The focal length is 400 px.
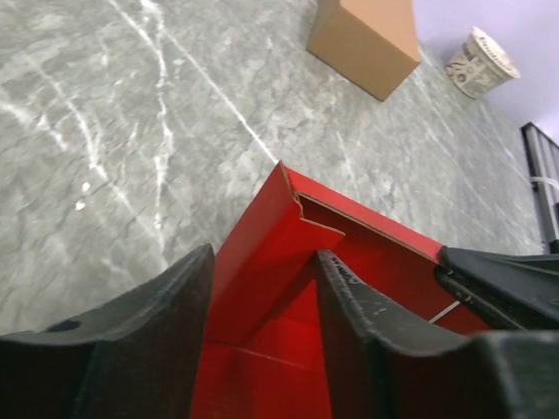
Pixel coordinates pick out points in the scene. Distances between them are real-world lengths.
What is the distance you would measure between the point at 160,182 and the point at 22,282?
0.262 feet

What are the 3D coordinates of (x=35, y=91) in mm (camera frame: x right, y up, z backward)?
(-122, 59, -196)

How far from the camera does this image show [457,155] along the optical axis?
0.426 m

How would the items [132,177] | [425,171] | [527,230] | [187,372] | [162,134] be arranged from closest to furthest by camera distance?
[187,372] < [132,177] < [162,134] < [425,171] < [527,230]

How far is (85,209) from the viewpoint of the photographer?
7.04 inches

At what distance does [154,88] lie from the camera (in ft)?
0.788

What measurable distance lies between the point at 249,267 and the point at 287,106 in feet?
0.616

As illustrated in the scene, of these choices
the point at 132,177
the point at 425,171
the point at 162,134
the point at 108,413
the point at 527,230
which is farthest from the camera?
the point at 527,230

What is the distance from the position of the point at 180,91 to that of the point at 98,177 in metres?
0.088

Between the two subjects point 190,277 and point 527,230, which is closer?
point 190,277

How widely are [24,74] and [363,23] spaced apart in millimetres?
262

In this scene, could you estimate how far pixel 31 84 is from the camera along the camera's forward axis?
19.7cm

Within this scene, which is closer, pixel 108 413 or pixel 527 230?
pixel 108 413

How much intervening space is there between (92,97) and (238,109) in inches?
3.71

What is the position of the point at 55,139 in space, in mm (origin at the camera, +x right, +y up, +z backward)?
(-108, 33, -188)

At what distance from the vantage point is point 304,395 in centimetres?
18.2

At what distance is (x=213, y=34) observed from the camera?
30.2 centimetres

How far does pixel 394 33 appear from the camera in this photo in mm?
362

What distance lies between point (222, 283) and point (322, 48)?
0.913 ft

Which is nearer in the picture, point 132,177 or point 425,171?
point 132,177

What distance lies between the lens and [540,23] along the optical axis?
1.805 feet

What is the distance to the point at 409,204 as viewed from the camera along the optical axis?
325mm

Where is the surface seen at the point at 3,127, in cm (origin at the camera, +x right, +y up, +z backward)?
(-12.6, 3.7, -17.8)
